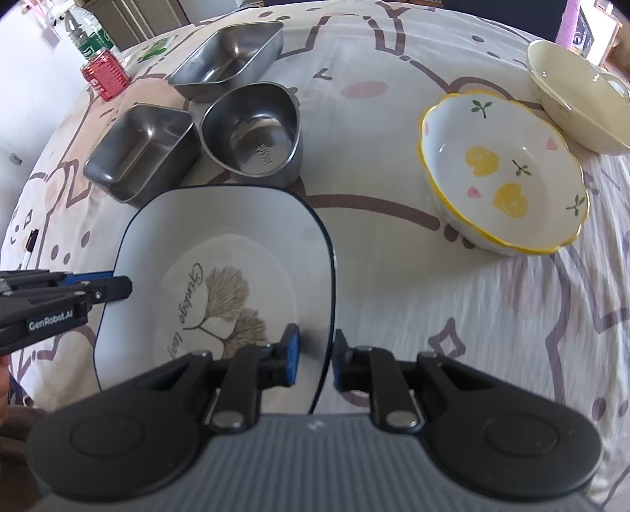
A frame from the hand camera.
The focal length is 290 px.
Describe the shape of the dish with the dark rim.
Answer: It is a square with rounded corners and slightly curved sides.
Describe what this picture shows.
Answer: A black gripper is at a dark-rimmed white plate on a patterned cloth, with metal containers, two bowls, a red can and a bottle around it.
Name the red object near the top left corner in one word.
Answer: Can
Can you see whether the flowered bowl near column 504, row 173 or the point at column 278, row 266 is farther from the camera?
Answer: the flowered bowl near column 504, row 173
